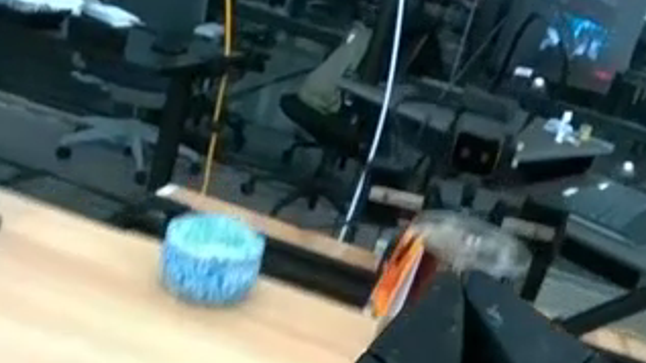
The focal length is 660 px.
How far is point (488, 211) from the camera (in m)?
0.58
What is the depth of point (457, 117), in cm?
61.1
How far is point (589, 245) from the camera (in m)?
1.13
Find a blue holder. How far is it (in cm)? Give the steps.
Pixel: (212, 249)
Endpoints: (164, 250), (260, 269)
Size in pixels = √((260 − 164)² + (269 − 250)²) = 98 px
Physical size ≈ 6.0 cm
Distance = focal length × physical size / size in pixels = 660 × 6.0 / 98 = 40.4 cm
